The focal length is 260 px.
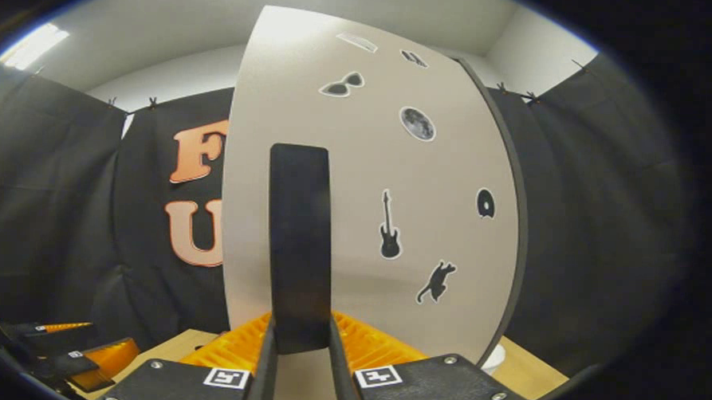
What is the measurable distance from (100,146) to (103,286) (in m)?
0.648

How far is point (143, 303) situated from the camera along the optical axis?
608mm

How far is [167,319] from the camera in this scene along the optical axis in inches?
25.35

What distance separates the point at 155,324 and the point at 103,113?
1051 millimetres

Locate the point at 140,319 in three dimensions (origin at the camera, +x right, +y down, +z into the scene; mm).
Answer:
(-770, 505, 584)

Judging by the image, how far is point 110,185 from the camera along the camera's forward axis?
0.617m

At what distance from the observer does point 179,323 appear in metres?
0.670

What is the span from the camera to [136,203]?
0.666 m

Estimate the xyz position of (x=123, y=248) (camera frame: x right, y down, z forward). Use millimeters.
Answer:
(-816, 188, 609)

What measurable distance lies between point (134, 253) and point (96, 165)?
1.472 ft

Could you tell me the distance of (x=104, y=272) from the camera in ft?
1.787

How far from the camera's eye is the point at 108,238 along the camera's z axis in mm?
576

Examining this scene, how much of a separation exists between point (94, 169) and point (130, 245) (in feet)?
1.301

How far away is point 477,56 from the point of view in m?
2.067

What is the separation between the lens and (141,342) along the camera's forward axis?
557 mm

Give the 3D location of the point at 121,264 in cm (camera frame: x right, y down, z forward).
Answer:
(-83.0, 26.1, 59.4)
